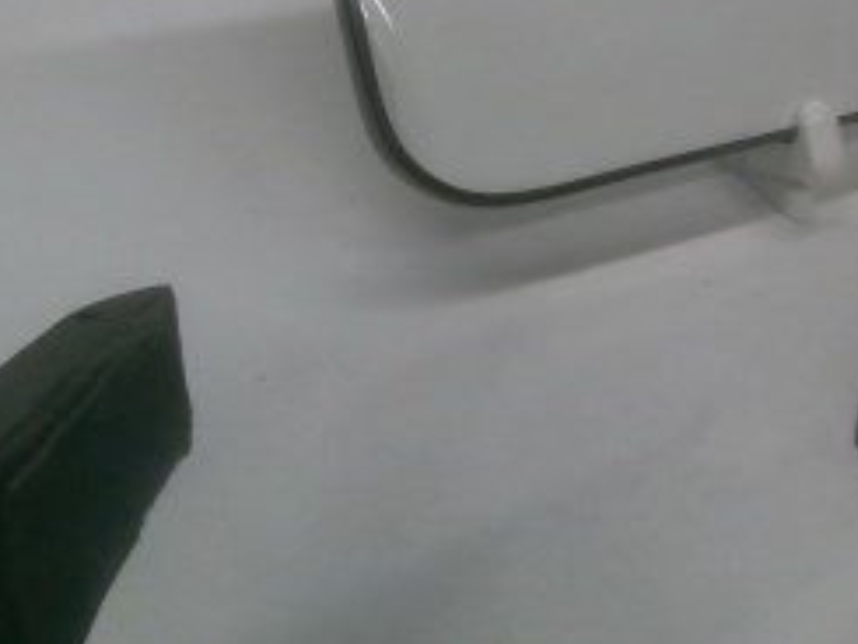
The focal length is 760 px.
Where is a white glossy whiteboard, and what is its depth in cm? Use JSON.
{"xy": [611, 1], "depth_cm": 19.6}
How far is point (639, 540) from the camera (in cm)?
16.0
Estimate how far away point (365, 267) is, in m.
0.210
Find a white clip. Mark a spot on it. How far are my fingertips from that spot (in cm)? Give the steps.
Where the fingertips would meet: at (513, 320), depth: about 11.4 cm
White clip: at (786, 169), depth: about 22.9 cm
Forward = object depth - fingertip depth = 22.9 - 11.4 = 11.5 cm
Right of the fingertips: about 9.2 cm
Down from the fingertips: about -3.8 cm
Distance = sqrt(forward^2 + right^2 + down^2) = sqrt(11.5^2 + 9.2^2 + (-3.8)^2) = 15.2 cm
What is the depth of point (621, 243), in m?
0.224
